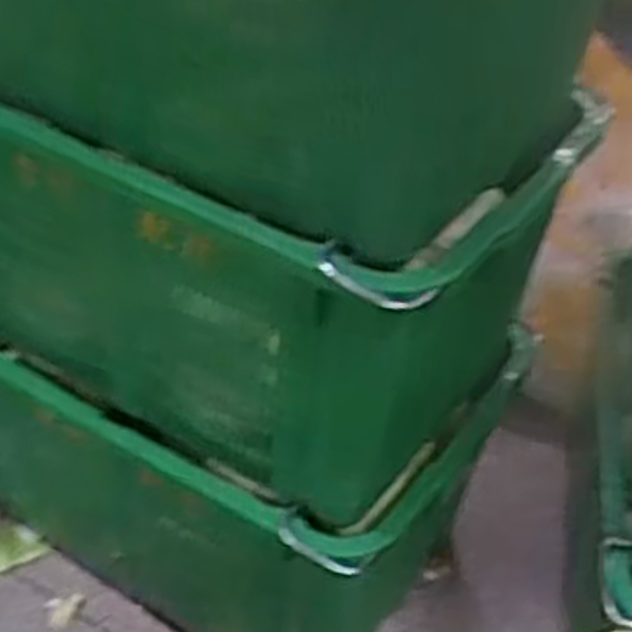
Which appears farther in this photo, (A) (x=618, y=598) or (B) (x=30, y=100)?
(A) (x=618, y=598)

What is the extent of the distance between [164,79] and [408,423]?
22.54 inches

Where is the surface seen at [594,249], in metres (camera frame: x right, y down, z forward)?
(0.473, -0.113, 1.829)

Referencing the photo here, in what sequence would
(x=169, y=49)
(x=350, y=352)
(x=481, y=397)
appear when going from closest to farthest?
(x=169, y=49) < (x=350, y=352) < (x=481, y=397)

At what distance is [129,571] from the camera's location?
4.683 ft

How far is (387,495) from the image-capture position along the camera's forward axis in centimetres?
118.9

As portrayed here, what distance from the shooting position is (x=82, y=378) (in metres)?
1.250

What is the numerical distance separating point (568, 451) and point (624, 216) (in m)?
0.405

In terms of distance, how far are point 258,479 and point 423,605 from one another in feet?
1.599

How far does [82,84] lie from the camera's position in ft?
3.205

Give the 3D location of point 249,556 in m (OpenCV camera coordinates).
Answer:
(-0.083, 0.299, 1.339)

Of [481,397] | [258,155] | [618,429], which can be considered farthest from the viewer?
[618,429]

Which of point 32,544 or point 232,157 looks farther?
point 32,544

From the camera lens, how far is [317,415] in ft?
4.044

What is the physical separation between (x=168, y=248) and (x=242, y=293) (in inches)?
3.36

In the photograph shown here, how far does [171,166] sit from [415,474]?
464 millimetres

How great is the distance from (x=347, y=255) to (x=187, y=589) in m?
0.628

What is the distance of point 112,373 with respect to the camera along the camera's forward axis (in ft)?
3.964

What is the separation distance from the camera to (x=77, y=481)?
133.9 cm

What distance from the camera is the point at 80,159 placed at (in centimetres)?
97.3

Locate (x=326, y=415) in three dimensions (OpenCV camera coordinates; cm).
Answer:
(1.2, 11.4, 123.6)

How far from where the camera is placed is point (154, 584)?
1.415 m

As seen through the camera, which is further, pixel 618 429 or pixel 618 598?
pixel 618 429
